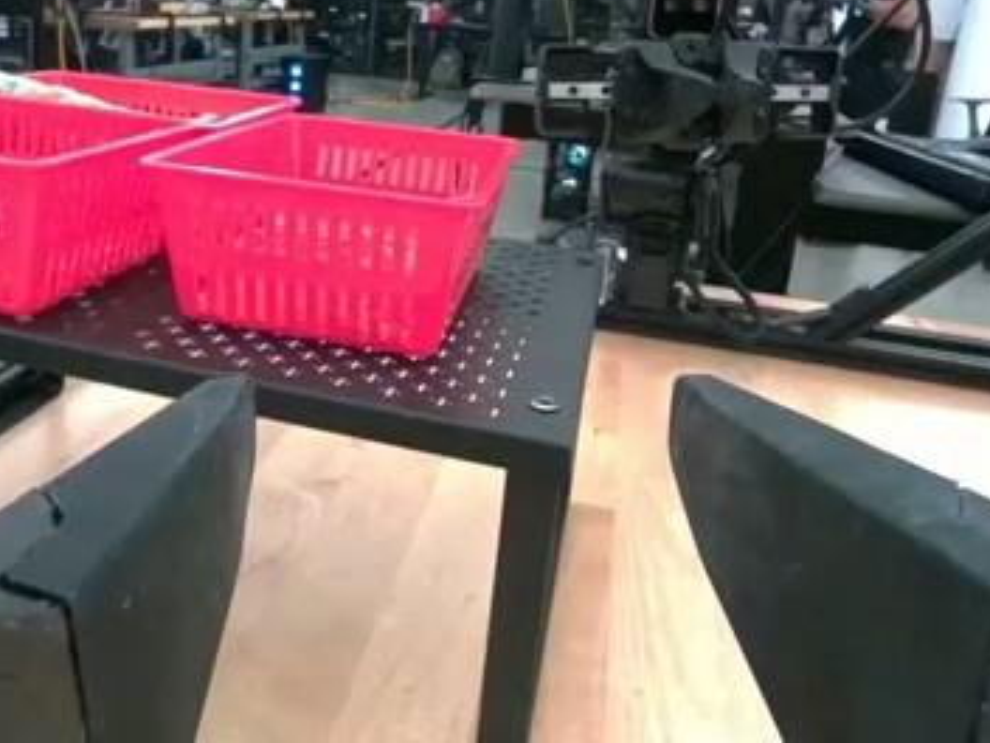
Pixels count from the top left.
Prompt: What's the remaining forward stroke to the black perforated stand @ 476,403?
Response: About 141 millimeters.

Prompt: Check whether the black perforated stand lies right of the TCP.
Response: Yes.

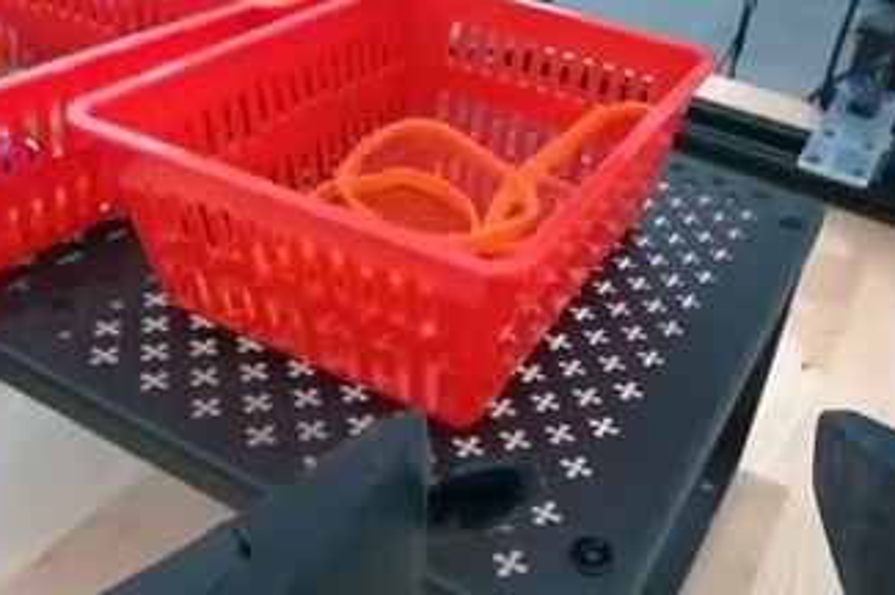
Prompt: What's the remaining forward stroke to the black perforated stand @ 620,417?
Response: About 98 millimeters.

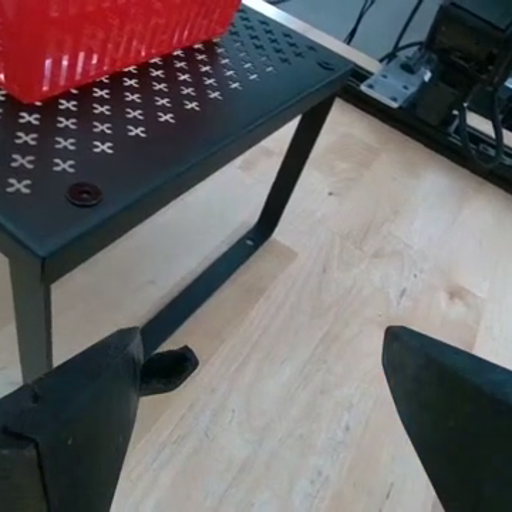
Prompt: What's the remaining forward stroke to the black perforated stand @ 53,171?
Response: About 34 millimeters.

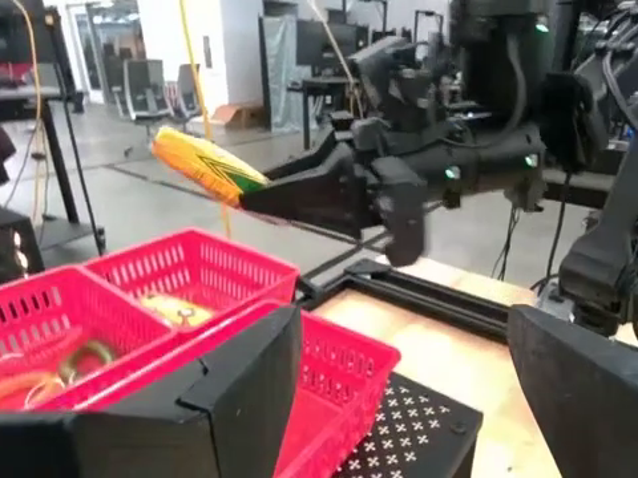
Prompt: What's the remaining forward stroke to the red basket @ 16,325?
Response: About 179 millimeters.

